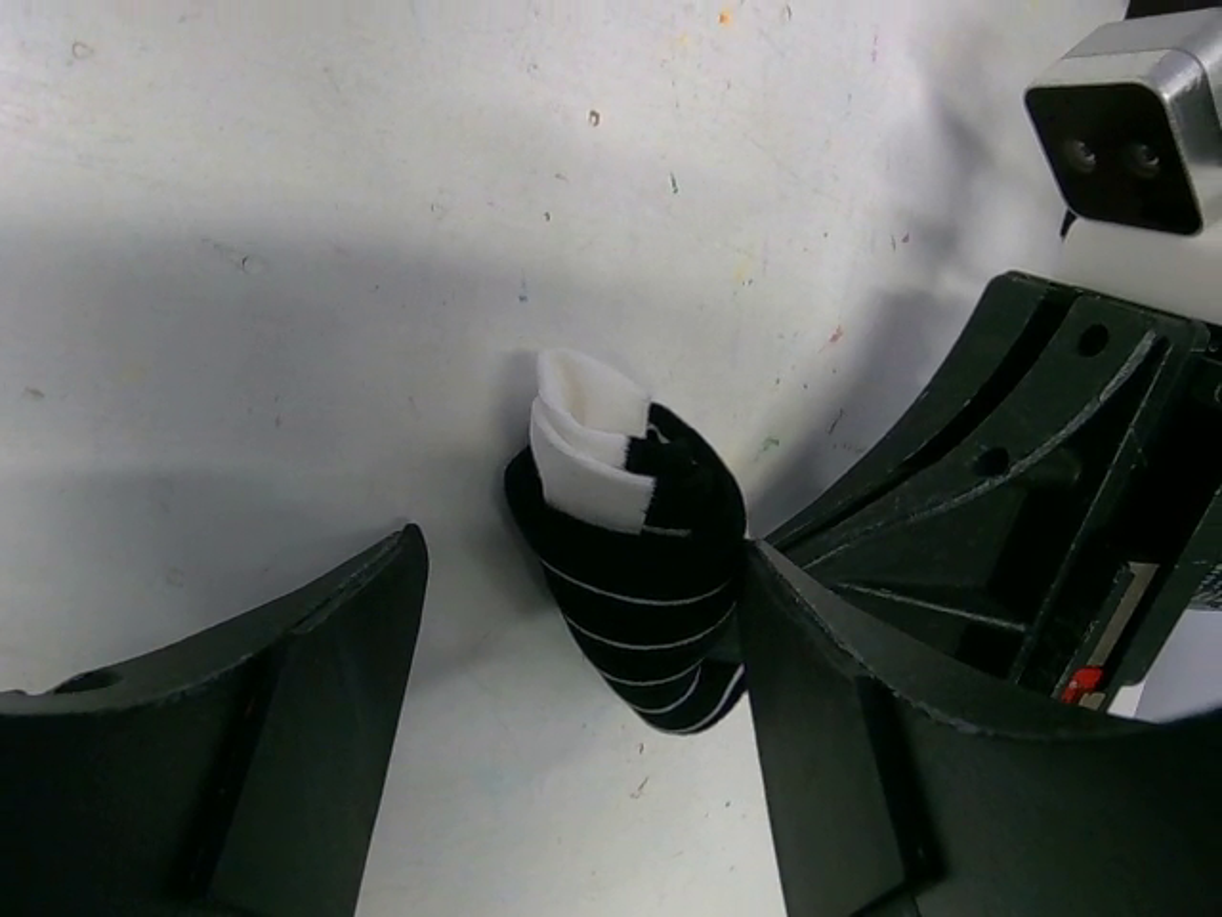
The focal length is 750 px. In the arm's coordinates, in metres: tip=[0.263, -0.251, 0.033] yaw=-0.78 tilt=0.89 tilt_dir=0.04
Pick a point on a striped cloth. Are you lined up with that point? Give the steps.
Striped cloth: at (631, 514)
Where the gripper would land if lowered vertically: (578, 552)
Error right in the picture ≈ 0.005 m
Error up in the picture ≈ 0.009 m
Picture right, in the arm's axes = (cos(yaw), sin(yaw)) = (cos(-0.78), sin(-0.78)) = (0.711, -0.703)
Picture up, in the arm's axes = (-sin(yaw), cos(yaw)) = (0.703, 0.711)
Move = error right × picture right + error up × picture up = 0.005 × (0.711, -0.703) + 0.009 × (0.703, 0.711) = (0.010, 0.003) m
New position = tip + move = (0.263, -0.251) + (0.010, 0.003) = (0.273, -0.248) m
Length of the move = √(0.010² + 0.003²) = 0.010 m
Lined up (within 0.02 m)? 0.010 < 0.02, so yes
